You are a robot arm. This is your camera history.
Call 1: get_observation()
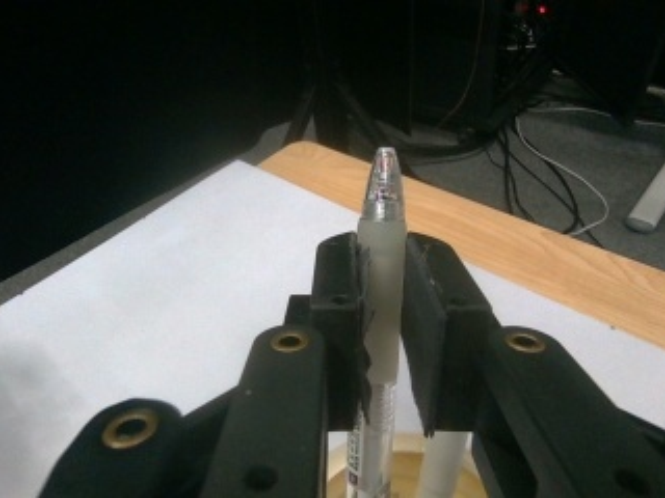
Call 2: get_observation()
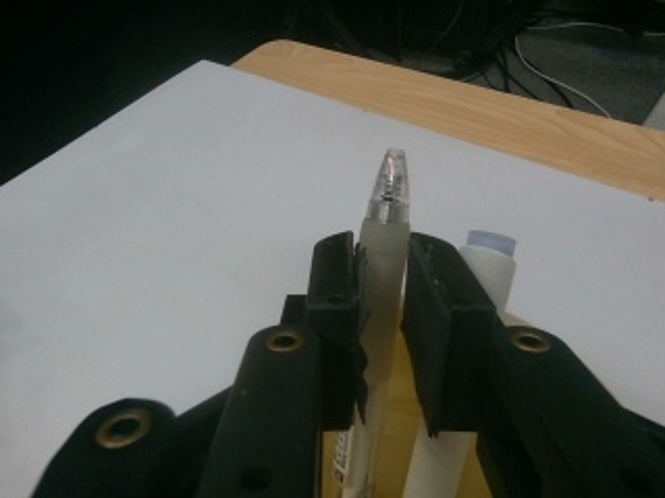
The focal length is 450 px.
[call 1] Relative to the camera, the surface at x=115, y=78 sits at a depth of 0.759 m.
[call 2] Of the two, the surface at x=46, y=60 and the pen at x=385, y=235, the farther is the surface at x=46, y=60.
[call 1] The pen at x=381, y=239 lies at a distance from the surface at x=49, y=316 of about 0.371 m.
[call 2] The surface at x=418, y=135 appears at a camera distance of 0.319 m.
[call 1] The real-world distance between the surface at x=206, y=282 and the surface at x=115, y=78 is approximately 0.561 m.
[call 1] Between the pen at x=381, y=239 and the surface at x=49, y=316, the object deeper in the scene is the surface at x=49, y=316.
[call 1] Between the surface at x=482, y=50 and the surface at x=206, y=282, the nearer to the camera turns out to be the surface at x=206, y=282.
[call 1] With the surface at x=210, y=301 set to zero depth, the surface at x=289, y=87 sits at 1.035 m.
